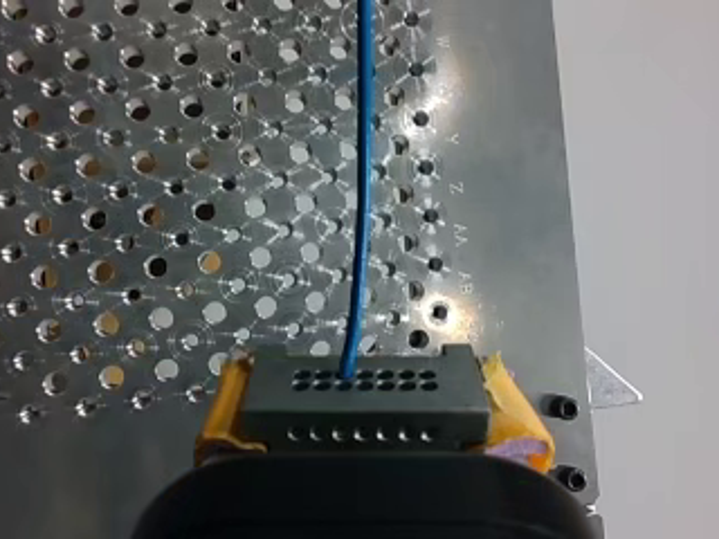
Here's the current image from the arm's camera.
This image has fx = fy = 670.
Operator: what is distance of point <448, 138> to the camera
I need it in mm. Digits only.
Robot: 280
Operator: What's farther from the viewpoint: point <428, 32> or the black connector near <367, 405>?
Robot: point <428, 32>
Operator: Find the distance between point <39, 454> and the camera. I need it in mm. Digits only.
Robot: 248
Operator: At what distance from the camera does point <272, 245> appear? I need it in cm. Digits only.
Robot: 26.6
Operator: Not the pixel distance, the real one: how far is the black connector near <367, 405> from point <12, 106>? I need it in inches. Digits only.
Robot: 8.2
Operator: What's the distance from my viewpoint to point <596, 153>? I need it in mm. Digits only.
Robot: 317
